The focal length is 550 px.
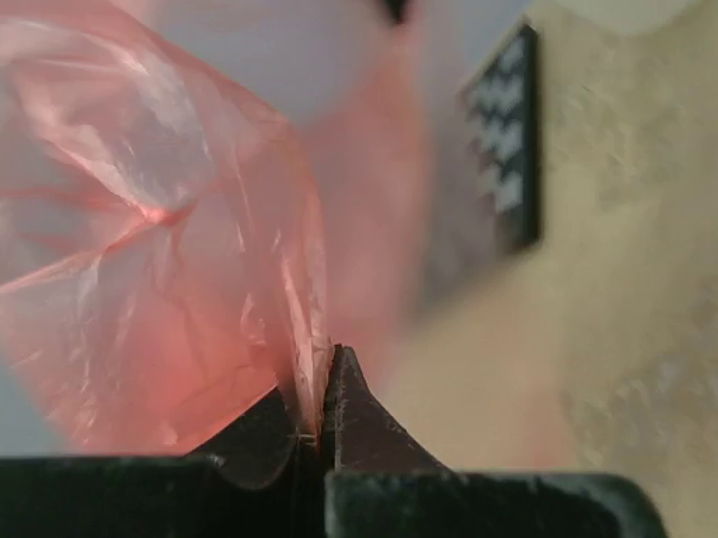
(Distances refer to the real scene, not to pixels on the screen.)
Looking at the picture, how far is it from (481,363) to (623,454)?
18.2 centimetres

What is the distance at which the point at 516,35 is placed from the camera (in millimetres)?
638

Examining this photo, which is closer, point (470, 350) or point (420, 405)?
point (470, 350)

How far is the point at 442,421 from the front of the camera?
54.1cm

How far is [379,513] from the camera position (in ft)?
0.105

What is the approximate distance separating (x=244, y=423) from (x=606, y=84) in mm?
469

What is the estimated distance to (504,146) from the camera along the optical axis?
22.59 inches

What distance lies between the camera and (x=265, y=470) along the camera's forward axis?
72mm

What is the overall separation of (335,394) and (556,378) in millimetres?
342

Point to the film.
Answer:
[142,251]

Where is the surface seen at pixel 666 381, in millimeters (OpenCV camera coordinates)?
(182, 67, 320)

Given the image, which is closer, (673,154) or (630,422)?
(630,422)

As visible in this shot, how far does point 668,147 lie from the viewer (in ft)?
1.227

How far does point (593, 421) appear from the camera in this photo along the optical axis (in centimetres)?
36.3

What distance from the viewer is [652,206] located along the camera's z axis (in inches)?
14.63

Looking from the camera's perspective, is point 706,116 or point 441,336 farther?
point 441,336

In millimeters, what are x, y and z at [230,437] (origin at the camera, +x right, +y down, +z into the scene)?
(-20, 27, 86)

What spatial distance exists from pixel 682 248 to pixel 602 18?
0.794 feet
